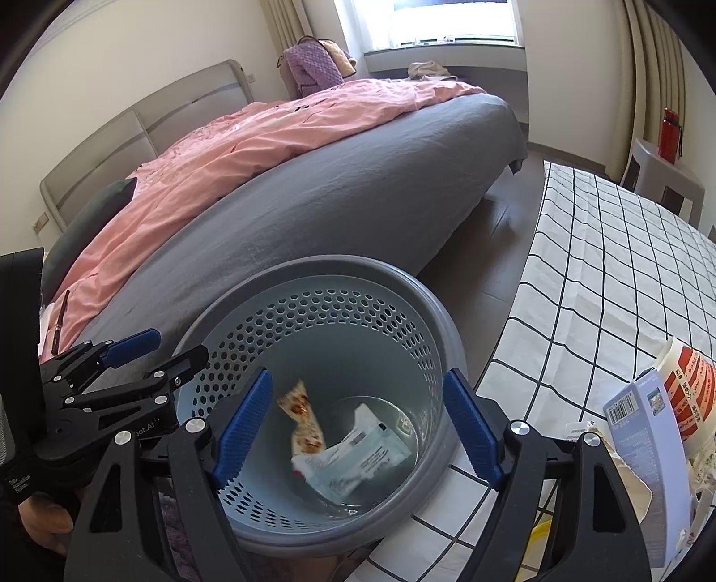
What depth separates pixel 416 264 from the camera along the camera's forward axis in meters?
0.560

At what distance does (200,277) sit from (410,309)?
0.250m

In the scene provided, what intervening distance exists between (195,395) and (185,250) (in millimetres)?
210

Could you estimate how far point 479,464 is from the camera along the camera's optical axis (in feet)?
0.225

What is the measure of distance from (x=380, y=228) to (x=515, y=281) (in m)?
0.599

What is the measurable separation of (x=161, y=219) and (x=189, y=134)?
5.854 feet

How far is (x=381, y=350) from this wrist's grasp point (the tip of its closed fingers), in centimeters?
18.0

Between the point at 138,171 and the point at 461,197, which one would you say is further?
the point at 138,171

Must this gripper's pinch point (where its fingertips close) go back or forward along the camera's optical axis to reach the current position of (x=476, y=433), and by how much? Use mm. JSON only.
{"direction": "back", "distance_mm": 54}

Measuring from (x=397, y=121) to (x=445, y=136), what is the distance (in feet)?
0.369

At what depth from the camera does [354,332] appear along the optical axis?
0.318 metres

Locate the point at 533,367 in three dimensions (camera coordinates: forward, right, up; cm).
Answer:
(16.1, 12.3, -4.8)

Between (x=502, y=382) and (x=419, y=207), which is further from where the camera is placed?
(x=419, y=207)

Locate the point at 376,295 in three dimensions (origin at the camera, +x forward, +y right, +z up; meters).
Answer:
(0.262, 0.017, 0.004)

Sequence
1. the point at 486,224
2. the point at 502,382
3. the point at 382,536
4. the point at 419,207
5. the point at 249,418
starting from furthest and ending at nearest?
the point at 486,224 > the point at 419,207 > the point at 502,382 > the point at 382,536 > the point at 249,418

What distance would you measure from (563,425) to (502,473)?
0.426 feet

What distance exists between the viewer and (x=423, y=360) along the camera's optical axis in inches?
9.58

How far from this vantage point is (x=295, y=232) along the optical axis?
34.8cm

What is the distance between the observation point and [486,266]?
85.4 cm

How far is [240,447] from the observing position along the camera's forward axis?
0.240 ft

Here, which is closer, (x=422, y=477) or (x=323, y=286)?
(x=422, y=477)

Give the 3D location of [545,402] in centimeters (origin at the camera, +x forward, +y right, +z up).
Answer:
(14.4, 12.6, -6.9)

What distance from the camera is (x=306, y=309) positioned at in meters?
0.310

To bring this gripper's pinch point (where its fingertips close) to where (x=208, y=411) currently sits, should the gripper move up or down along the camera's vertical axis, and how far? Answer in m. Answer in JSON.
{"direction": "down", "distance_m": 0.080}

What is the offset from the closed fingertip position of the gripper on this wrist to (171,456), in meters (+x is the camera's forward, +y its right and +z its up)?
(-0.075, -0.053, -0.007)

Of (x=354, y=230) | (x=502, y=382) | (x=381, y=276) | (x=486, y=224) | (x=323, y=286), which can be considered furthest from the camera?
(x=486, y=224)

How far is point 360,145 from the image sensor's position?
17.36 inches
